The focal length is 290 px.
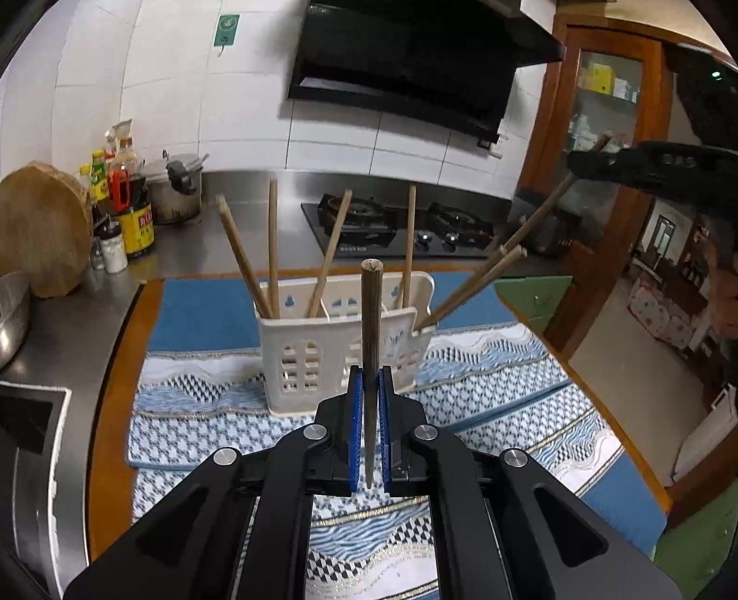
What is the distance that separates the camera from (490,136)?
1059mm

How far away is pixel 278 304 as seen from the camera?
0.28 metres

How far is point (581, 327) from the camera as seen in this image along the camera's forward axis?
1179 millimetres

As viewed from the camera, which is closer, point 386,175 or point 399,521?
point 399,521

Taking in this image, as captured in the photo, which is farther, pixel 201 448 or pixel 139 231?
pixel 139 231

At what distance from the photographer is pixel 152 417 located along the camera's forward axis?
0.828ft

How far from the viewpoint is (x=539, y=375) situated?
42.7 centimetres

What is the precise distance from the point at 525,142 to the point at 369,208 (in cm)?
101.4

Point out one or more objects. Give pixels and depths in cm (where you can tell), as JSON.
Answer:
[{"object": "blue-and-white patterned cloth", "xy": [198, 411], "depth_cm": 28.1}, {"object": "wooden-edged table", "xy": [106, 420]}, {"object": "white perforated plastic utensil holder", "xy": [316, 354], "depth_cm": 26.4}, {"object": "brown wooden chopstick", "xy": [370, 335], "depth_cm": 10.8}]

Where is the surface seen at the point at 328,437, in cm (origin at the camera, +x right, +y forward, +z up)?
(-1.1, 7.2, -3.7)

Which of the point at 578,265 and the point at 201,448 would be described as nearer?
the point at 201,448

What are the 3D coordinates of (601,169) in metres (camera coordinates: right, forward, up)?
(0.159, 0.136, 0.090)

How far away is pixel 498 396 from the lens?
381 mm

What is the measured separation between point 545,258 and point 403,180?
68.3 centimetres

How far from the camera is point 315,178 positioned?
3.254 ft

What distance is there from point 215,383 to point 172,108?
0.95m

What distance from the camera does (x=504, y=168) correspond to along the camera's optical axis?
126.5 cm

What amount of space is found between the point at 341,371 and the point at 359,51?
986 millimetres
